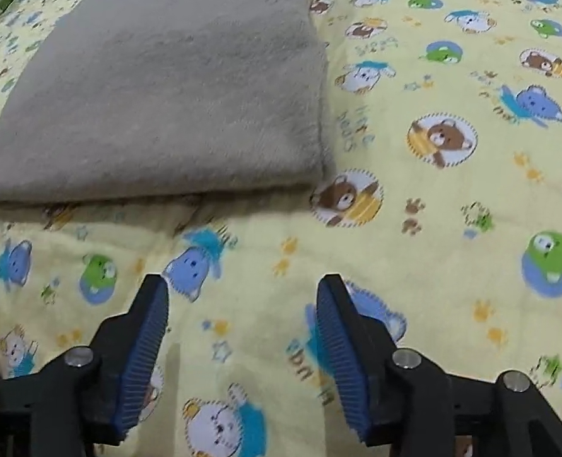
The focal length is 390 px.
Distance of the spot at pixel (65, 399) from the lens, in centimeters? I'd estimate 6.3cm.
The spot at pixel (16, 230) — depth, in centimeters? Estimated at 20.6cm.
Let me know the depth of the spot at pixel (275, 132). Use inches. The depth is 6.3in.
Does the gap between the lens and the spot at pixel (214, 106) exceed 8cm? Yes.
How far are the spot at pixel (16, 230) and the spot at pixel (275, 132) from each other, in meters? It's about 0.176m.
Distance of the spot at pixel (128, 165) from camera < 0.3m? Yes.
